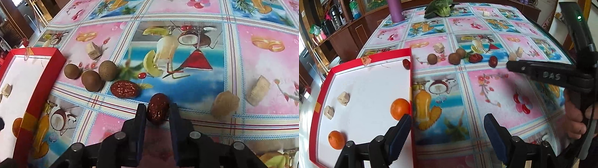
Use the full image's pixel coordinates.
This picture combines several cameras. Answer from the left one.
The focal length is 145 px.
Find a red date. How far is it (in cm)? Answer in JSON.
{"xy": [158, 109], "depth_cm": 11.9}
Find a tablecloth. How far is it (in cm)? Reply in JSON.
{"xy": [276, 63], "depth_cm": 13.0}
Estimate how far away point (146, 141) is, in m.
0.117
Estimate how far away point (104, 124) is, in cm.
13.4
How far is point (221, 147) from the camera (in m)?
0.070
